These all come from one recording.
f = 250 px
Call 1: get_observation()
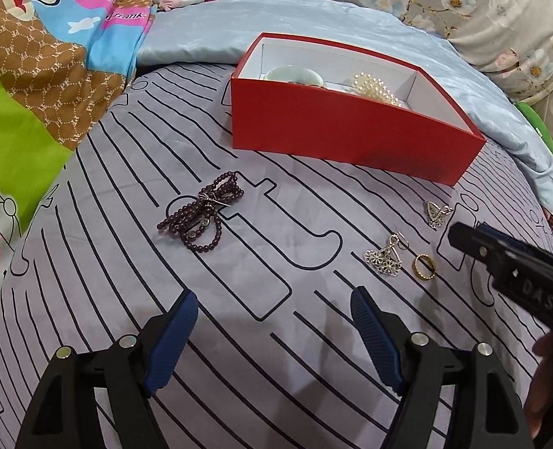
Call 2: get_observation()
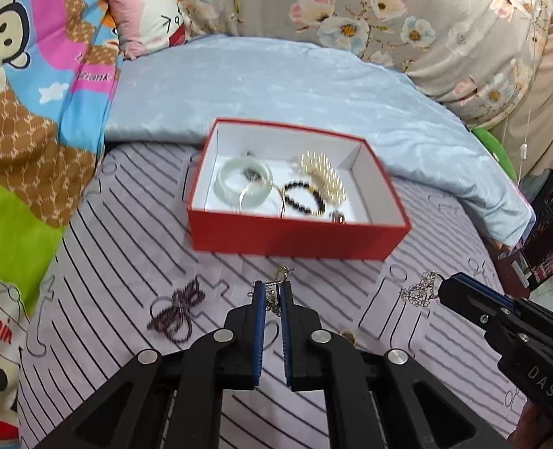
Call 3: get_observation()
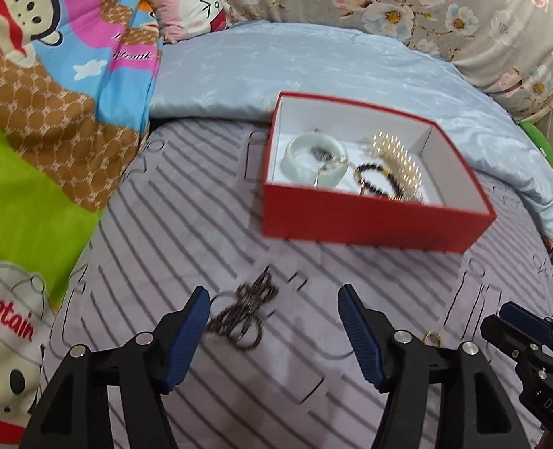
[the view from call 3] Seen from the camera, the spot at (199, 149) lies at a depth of 29.3 cm.
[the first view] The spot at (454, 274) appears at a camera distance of 15.6 cm.
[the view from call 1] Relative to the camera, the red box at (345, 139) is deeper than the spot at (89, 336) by 7.9 cm.
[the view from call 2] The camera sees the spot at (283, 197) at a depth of 32.3 cm.
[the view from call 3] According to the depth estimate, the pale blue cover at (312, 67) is 43.7 cm from the camera.
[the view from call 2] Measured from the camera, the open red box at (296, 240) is 24.2 cm away.
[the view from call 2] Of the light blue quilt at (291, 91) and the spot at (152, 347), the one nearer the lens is the spot at (152, 347).
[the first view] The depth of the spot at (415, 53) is 43.9 cm.
